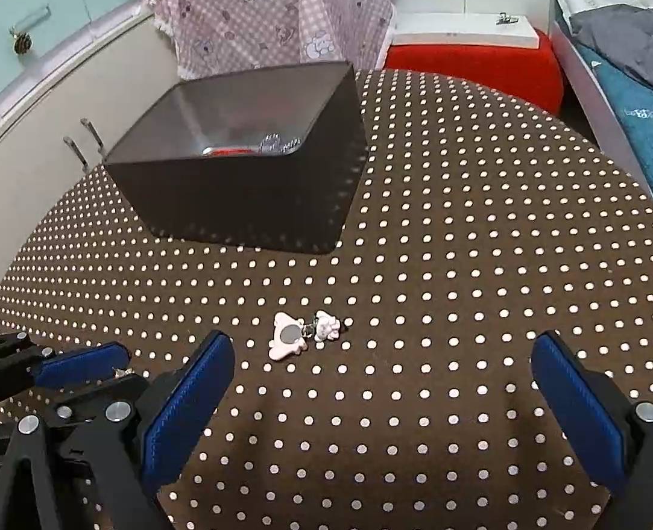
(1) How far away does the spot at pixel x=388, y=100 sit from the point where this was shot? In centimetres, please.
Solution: 27.9 centimeters
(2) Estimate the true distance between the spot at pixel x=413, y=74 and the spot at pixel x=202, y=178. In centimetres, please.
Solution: 22.3 centimeters
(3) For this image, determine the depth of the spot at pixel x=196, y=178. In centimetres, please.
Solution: 17.8 centimeters
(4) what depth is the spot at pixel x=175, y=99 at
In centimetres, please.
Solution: 24.2 centimeters
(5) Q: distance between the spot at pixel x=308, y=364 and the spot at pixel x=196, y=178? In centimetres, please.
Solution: 10.5 centimeters
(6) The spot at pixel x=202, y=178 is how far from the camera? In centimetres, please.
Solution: 17.6 centimeters
